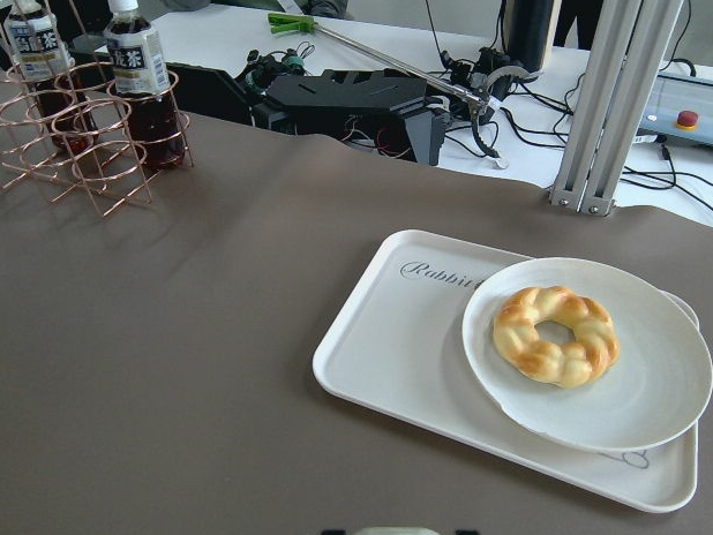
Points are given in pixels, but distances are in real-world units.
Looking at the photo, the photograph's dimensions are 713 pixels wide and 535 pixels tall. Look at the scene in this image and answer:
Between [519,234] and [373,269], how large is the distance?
172 mm

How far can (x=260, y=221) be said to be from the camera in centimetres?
63.4

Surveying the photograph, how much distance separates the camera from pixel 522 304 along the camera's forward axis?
48.1cm

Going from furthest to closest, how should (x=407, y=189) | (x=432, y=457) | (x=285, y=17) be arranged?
(x=285, y=17) → (x=407, y=189) → (x=432, y=457)

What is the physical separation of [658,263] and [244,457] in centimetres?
44.7

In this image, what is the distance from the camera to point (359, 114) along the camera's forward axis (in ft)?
2.541

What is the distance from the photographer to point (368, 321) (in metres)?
0.514

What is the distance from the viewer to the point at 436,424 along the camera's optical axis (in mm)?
431

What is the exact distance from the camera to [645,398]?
0.434 metres

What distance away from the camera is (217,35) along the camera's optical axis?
1.347 meters

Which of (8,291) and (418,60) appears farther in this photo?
(418,60)

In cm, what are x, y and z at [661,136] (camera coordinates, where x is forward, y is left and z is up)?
(89.1, -50.9, 21.9)

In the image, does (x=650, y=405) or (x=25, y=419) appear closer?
(x=650, y=405)

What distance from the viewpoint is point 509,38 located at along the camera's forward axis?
1.053 m

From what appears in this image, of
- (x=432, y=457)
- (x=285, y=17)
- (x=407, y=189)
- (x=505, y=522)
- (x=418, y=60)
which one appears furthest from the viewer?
(x=285, y=17)

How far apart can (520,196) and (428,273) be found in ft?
0.567

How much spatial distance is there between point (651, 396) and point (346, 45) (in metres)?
1.026

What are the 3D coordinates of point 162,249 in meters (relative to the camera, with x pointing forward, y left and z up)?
(0.607, 0.221, 0.020)

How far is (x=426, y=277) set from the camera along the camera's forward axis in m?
0.553

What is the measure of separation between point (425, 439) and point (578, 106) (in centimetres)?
36.5

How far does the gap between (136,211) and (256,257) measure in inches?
7.38

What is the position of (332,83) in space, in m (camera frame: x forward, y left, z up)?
(0.841, 0.037, 0.290)

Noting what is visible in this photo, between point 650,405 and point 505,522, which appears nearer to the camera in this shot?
point 505,522
